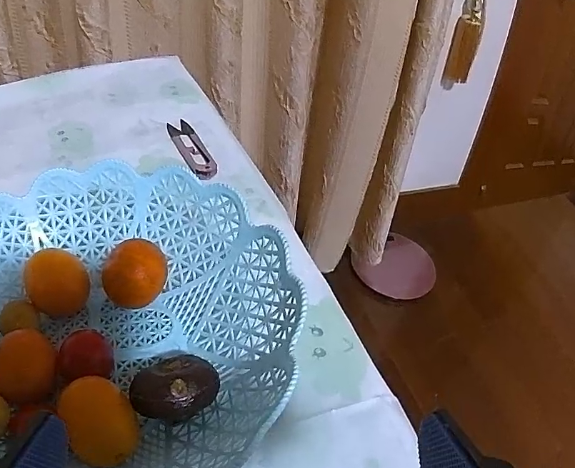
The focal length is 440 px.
### Could you figure out which of the orange located at [96, 421] and the basket located at [229, 224] is farther away?
(1) the orange
(2) the basket
2

### Need depth of the spot at pixel [27, 122] from the camera.
(1) 39.6 cm
(2) 79.9 cm
1

### I'm wondering how far the spot at pixel [27, 122] is from the spot at pixel [226, 250].
(1) 61.4 cm
(2) 235.2 cm
(3) 120.2 cm
(4) 31.3 cm
4

### How far does the spot at pixel [443, 15] lie from the point of view of this shot?
(1) 137.9 cm
(2) 76.2 cm
(3) 249.6 cm
2

### Looking at this photo, what's the depth of the spot at pixel [119, 218]?
(1) 51.3 cm
(2) 25.8 cm
(3) 203.0 cm
(4) 102.0 cm
2

